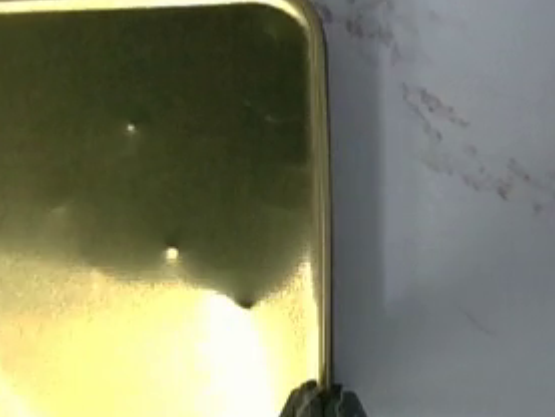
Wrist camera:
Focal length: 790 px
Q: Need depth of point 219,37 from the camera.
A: ~149 mm
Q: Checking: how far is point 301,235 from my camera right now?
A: ~150 mm
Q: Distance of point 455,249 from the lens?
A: ~141 mm
